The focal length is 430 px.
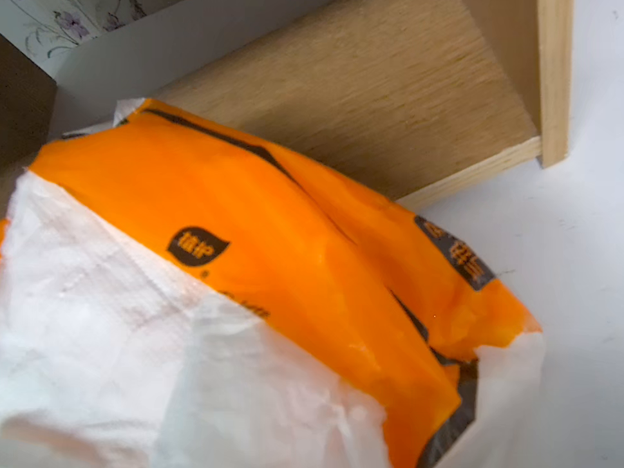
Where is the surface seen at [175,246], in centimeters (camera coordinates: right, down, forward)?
(-3.1, 0.3, 11.3)

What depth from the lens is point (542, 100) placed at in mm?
147

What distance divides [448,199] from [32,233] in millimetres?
143

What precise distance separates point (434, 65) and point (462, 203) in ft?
0.215

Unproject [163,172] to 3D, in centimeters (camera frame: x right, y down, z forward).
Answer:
(-3.6, -1.4, 12.5)

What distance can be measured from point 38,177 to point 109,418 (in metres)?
0.062

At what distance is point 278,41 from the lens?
27.2cm

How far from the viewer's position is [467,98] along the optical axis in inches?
7.34

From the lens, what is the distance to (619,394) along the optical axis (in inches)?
4.75

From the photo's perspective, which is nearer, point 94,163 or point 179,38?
point 94,163

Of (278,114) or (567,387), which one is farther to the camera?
(278,114)

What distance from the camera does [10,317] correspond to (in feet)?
0.426

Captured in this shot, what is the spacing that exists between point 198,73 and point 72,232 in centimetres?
19.2

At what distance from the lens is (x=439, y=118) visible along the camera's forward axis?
0.623ft

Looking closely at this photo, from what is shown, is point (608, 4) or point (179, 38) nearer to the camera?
point (608, 4)

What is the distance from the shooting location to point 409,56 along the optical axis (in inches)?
8.55

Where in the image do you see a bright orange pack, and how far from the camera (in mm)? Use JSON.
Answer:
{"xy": [259, 240], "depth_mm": 110}

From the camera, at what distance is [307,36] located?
10.34 inches
